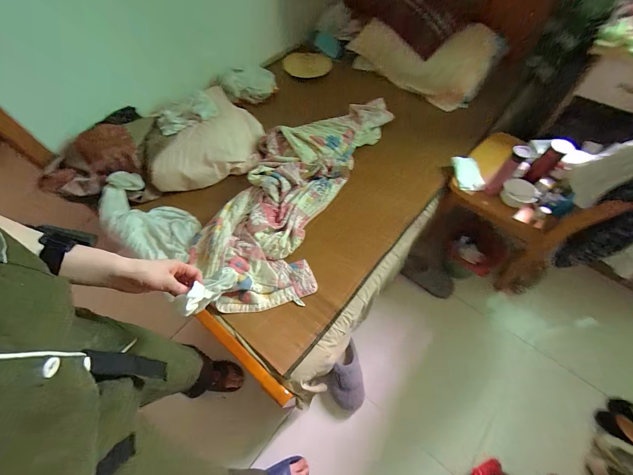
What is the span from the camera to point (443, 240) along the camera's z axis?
1231mm

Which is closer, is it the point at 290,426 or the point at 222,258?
the point at 222,258

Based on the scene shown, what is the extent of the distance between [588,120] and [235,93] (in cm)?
150.8

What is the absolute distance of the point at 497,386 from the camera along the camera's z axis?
38.96 inches

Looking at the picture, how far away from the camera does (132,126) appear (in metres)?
1.01

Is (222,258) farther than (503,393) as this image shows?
No

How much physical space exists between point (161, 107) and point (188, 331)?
921mm

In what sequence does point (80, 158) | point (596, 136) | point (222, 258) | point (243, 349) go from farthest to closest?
point (596, 136) > point (80, 158) > point (222, 258) > point (243, 349)

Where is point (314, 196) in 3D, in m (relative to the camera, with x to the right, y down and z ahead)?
(-0.006, -0.162, 1.051)

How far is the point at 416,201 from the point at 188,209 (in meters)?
0.88

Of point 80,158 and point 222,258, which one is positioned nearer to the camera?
point 222,258

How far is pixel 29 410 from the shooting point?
20.1 centimetres

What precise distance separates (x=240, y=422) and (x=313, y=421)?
0.28 m

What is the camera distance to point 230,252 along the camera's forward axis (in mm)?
849

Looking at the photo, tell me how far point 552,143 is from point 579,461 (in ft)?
3.43

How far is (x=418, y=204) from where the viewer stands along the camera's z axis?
1.00 m

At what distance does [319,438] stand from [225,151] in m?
1.16

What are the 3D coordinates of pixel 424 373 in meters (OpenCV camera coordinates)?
(0.426, 0.537, 1.057)

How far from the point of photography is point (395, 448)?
95.9cm

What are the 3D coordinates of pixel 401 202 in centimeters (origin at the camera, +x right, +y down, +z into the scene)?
(32.5, -13.4, 102.5)

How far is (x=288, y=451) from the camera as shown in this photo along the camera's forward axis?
0.96 metres

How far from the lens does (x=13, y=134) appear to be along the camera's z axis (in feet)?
2.76

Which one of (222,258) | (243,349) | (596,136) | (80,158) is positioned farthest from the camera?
(596,136)
